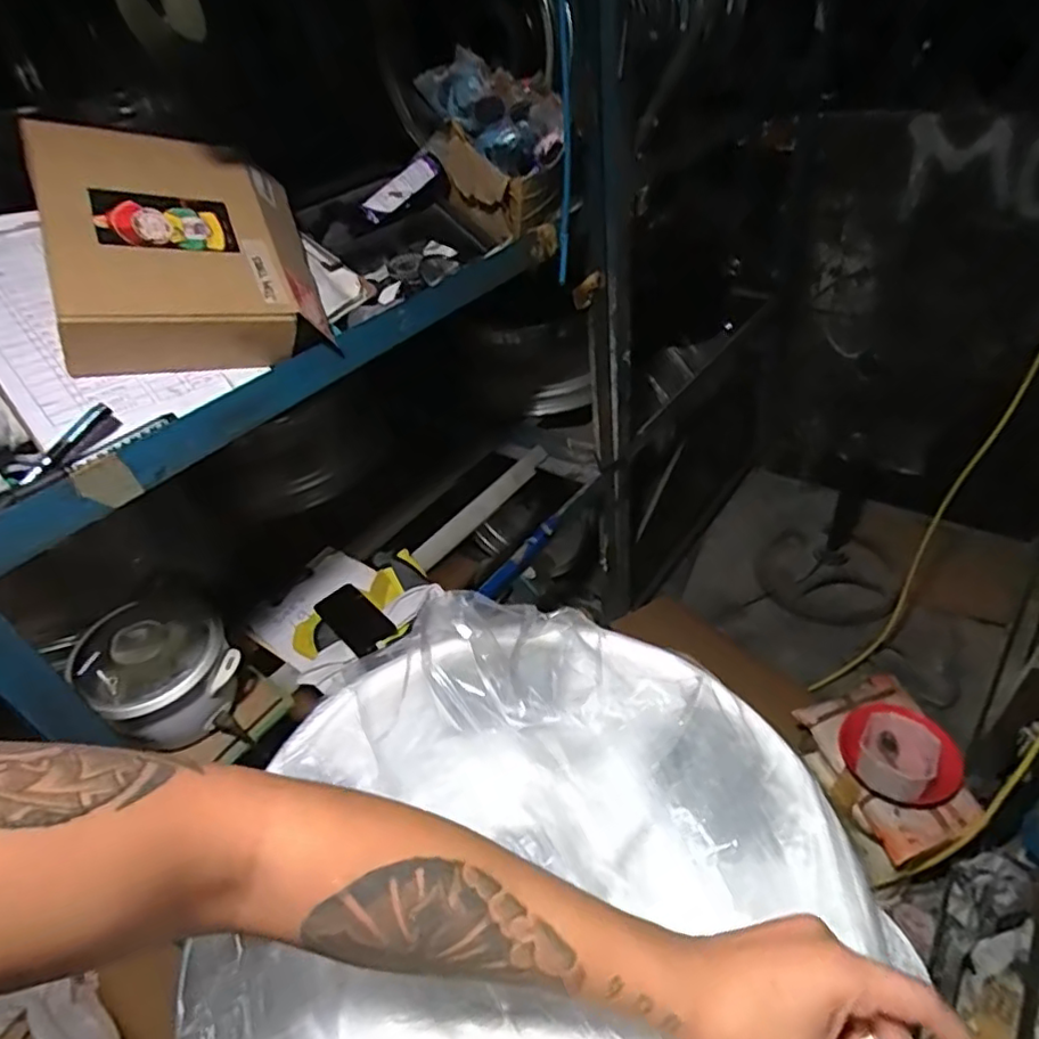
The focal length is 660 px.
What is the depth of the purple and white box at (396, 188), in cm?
96.0
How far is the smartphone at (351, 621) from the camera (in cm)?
113.0
